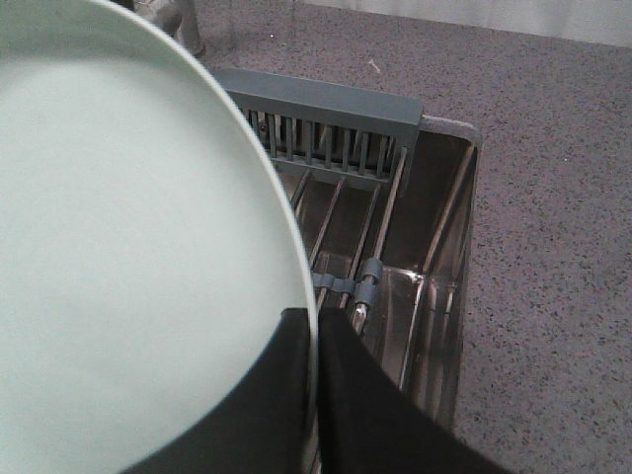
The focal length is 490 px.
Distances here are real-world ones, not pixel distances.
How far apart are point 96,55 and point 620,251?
1.092 feet

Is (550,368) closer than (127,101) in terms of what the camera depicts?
No

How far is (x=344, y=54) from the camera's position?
0.51 m

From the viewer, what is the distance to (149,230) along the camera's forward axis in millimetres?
145

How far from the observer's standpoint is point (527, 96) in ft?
1.47

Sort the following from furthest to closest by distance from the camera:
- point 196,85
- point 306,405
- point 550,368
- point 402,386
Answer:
point 402,386, point 550,368, point 196,85, point 306,405

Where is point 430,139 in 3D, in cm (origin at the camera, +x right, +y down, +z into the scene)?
(10.3, -6.6, 42.2)

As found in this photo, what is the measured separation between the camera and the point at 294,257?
13.0 centimetres

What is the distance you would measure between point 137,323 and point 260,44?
43.2cm

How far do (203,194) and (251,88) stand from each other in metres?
0.30

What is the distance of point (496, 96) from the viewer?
17.67 inches

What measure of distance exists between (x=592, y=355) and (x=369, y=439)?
0.861 ft

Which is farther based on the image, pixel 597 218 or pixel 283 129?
pixel 283 129

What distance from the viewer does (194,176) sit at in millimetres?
141

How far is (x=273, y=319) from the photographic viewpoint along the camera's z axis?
0.435ft

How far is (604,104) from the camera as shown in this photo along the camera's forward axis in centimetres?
43.7

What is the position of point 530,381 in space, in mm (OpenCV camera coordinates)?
(119, 90, 264)

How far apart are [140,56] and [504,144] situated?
33.5 centimetres

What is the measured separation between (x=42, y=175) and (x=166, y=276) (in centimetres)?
5.3

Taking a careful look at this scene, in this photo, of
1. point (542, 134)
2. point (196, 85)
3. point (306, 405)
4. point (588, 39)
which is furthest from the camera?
point (588, 39)

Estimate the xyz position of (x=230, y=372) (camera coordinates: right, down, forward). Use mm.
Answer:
(-23, 44, 137)

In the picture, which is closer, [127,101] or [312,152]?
[127,101]

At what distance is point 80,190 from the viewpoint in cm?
15.1
